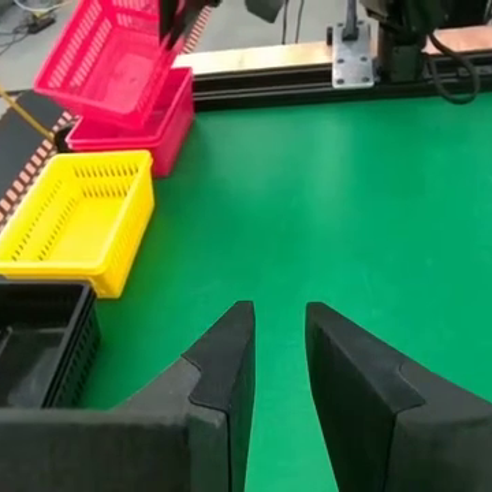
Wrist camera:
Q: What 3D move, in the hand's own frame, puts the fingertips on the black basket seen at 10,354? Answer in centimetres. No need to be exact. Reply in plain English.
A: In the tool frame, the black basket seen at 10,354 is offset from the fingertips by 21cm left, 16cm down and 23cm forward.
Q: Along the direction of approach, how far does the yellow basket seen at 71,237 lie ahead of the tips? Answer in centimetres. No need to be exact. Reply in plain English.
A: Counting only the direction the gripper points, the yellow basket seen at 71,237 is ahead of the jaw tips by 34cm.
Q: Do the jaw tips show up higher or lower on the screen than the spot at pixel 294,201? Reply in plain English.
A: In the image, the jaw tips appear lower than the spot at pixel 294,201.
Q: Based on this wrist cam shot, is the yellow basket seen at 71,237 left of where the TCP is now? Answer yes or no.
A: Yes
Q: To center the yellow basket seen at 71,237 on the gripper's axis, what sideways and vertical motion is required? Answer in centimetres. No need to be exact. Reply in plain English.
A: In gripper coordinates, pointing the fingers straight at the yellow basket seen at 71,237 calls for a shift of 18cm left and 9cm down.
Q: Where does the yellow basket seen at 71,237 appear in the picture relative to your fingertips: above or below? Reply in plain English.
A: The yellow basket seen at 71,237 appears above the fingertips in the picture.
